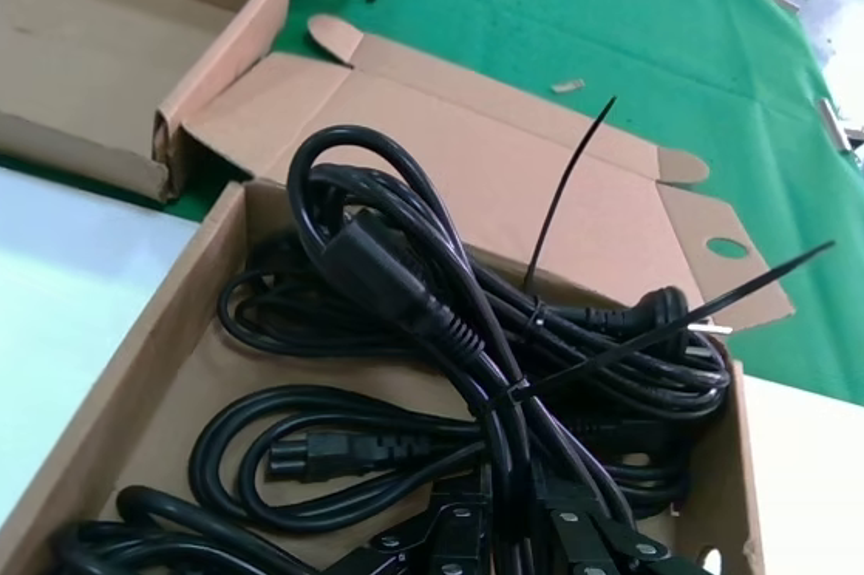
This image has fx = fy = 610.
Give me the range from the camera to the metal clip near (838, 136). approx. 58.5 centimetres
